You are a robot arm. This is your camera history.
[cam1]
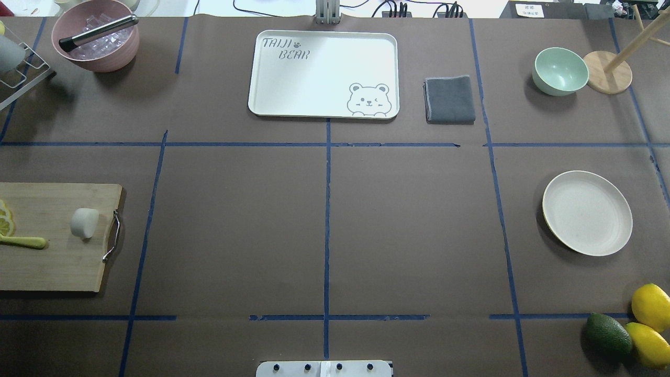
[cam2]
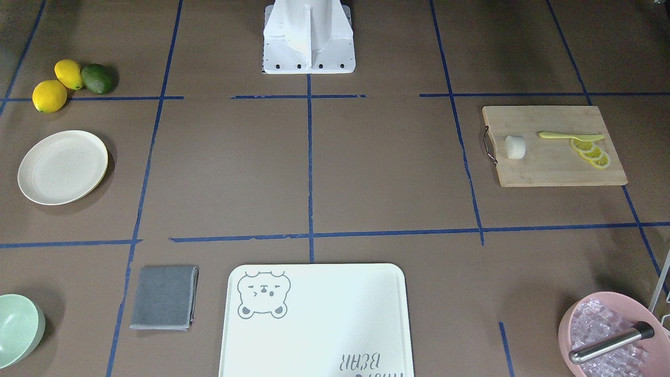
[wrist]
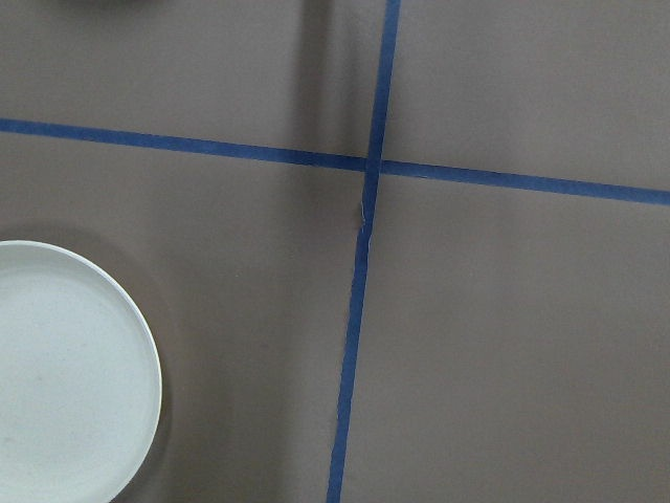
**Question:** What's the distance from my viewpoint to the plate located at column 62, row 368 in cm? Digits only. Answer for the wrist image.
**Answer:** 35.6

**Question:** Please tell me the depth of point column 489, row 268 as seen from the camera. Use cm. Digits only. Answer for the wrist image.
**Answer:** 34.5

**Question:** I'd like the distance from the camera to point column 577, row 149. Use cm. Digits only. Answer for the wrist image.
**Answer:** 34.2

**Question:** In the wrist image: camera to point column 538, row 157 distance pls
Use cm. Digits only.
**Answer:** 34.3

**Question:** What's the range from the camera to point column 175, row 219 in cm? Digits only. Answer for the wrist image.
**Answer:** 35.4

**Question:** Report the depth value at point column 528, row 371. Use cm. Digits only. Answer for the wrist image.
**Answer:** 34.5

